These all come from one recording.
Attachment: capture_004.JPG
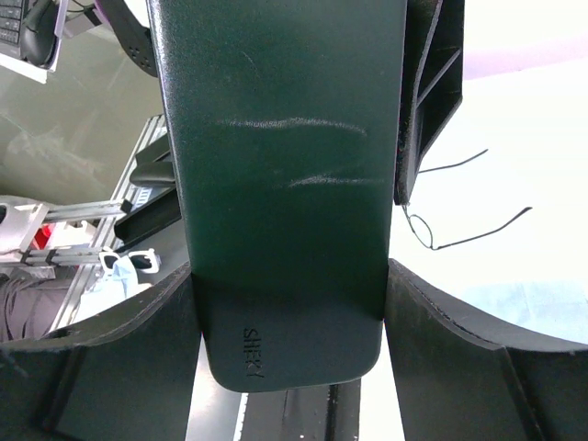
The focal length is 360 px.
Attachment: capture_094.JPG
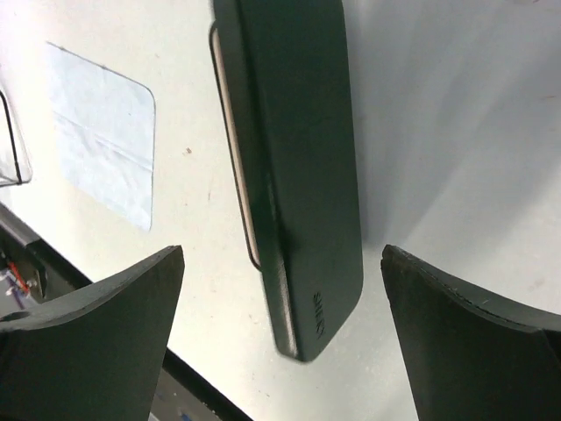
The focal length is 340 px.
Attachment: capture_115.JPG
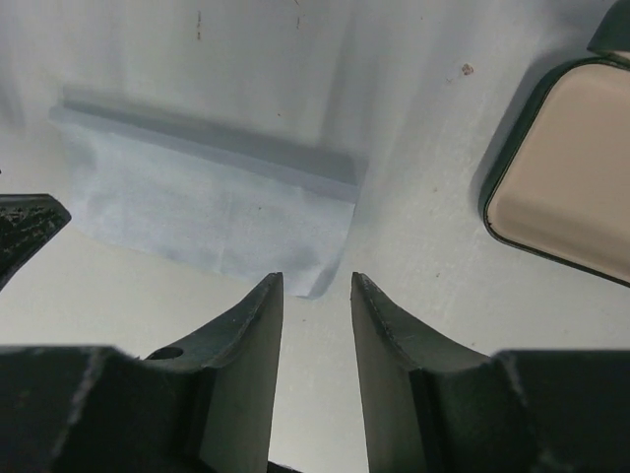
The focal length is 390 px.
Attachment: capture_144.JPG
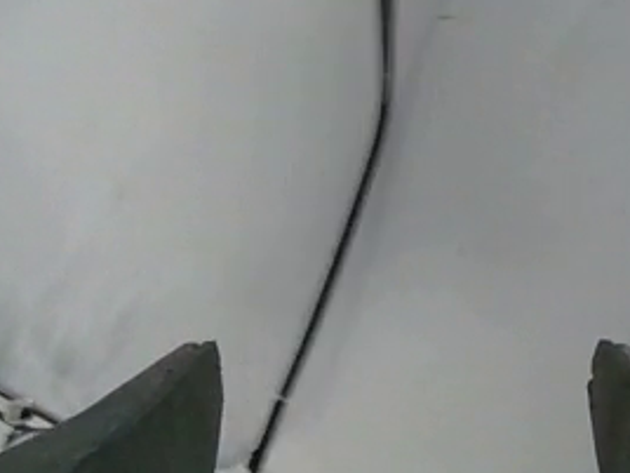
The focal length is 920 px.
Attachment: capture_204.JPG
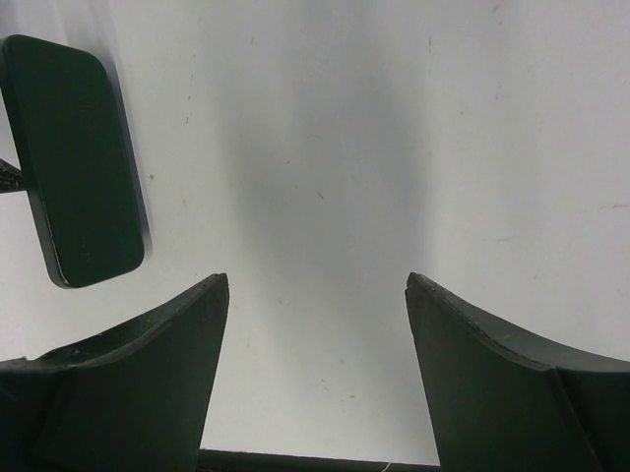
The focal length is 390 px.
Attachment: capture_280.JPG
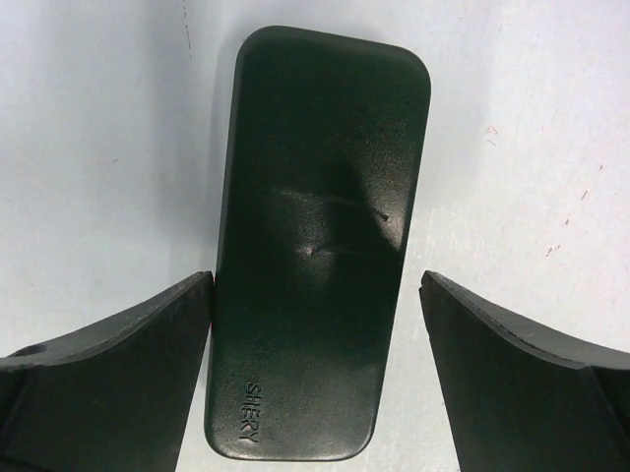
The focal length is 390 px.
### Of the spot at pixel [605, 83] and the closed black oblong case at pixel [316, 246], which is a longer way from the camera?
The spot at pixel [605, 83].

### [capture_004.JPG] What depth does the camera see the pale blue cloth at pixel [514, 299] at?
0.458 metres.

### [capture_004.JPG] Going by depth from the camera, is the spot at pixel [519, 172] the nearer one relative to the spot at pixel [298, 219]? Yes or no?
No.

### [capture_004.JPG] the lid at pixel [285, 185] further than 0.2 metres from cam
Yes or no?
No.

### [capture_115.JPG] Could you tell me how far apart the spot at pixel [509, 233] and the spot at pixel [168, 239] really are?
0.159 metres.

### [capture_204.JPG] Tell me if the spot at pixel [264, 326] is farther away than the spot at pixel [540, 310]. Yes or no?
Yes.

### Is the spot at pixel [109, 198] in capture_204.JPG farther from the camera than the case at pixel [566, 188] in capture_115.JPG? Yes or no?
Yes.

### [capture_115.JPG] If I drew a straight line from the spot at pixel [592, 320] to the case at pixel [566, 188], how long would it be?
0.065 metres.

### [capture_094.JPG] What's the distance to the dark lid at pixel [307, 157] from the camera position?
0.141 metres.

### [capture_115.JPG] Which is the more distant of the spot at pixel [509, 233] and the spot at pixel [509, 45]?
The spot at pixel [509, 233].

